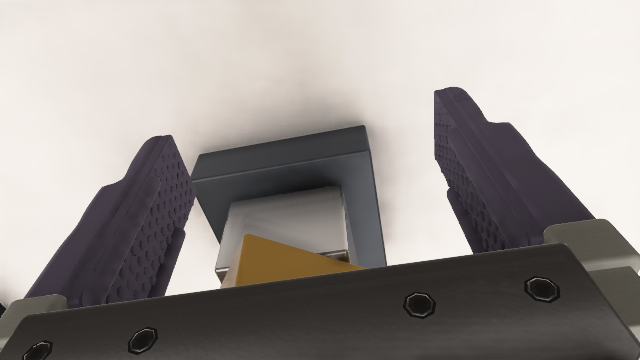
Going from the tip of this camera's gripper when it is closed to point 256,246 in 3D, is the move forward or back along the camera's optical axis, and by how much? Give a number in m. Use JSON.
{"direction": "forward", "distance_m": 0.032}

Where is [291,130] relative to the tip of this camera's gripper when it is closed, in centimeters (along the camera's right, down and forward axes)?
(-1.3, -1.8, 10.2)

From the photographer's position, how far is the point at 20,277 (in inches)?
13.17

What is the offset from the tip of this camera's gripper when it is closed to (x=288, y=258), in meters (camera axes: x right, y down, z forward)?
(-0.010, 0.050, 0.035)

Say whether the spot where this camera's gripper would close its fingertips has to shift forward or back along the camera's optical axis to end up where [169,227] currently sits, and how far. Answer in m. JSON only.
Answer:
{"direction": "back", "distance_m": 0.019}

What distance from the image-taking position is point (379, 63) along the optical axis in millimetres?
230

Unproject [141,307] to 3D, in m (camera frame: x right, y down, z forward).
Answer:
(-0.030, 0.022, 0.069)

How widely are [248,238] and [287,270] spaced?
23 millimetres

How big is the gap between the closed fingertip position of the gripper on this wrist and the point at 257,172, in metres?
0.090

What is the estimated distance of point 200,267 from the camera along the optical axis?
331 mm

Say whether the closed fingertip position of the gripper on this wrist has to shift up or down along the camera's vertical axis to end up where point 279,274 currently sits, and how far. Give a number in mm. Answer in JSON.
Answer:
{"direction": "down", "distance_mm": 55}

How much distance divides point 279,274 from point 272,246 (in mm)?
16

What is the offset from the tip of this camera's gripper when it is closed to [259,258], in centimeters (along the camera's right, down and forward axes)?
(-2.2, 4.8, 2.7)

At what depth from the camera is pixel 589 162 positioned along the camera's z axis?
27.4cm

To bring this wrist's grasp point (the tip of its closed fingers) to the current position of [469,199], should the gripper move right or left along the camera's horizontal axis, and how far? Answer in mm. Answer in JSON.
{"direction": "right", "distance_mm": 48}

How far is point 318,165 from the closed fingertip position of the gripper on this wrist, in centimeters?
8.2

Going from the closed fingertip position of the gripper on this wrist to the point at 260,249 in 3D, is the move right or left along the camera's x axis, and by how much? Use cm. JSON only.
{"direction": "left", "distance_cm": 2.2}

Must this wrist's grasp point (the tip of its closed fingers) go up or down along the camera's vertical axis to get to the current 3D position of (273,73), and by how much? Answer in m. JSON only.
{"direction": "up", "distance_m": 0.048}

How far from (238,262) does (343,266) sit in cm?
5.2

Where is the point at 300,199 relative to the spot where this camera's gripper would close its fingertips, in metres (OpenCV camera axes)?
(-0.006, 0.025, 0.085)
